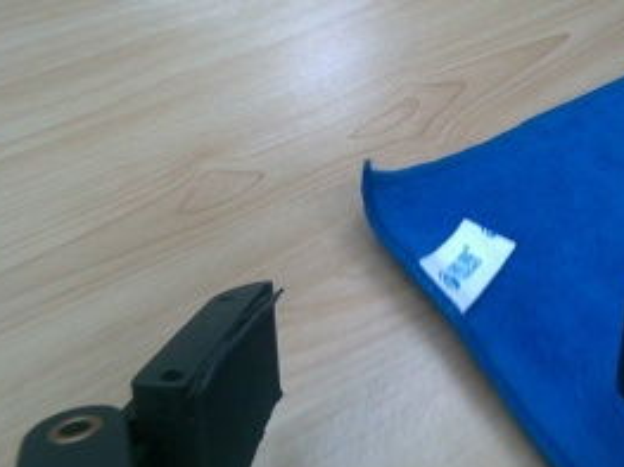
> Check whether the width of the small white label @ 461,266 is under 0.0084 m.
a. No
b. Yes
a. No
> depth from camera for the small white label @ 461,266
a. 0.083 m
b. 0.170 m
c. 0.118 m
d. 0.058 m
b. 0.170 m
